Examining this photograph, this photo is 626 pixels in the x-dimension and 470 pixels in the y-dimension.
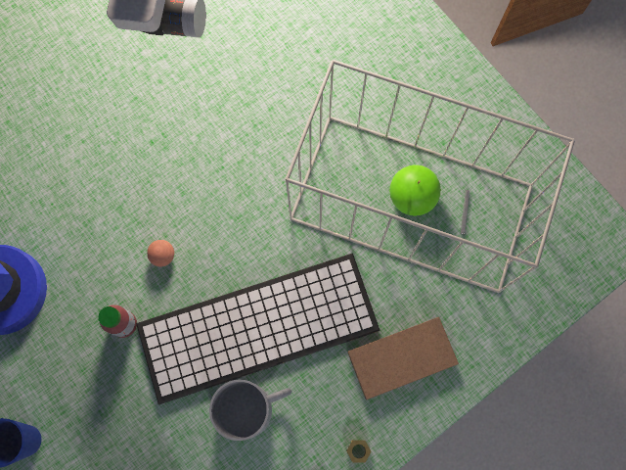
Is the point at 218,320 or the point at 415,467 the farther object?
the point at 415,467

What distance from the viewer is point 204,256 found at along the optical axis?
1186 mm

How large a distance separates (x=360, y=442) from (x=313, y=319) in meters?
0.196

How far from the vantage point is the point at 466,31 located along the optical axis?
2134 mm

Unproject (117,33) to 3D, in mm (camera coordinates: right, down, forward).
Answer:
(-340, -350, 1283)

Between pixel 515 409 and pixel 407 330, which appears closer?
pixel 407 330

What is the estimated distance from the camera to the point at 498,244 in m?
1.191

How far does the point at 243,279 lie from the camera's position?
117.7 cm

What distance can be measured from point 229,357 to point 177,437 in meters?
0.142

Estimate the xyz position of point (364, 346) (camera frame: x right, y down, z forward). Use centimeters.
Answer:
(7.9, 17.1, 113.0)

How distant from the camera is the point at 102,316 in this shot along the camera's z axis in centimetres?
107.5

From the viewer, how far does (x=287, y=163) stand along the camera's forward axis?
48.22 inches

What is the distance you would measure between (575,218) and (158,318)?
27.14 inches

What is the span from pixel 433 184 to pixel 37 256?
2.110 ft

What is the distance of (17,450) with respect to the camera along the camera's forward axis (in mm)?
1110

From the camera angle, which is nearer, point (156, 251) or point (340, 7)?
point (156, 251)

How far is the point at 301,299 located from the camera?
1155mm
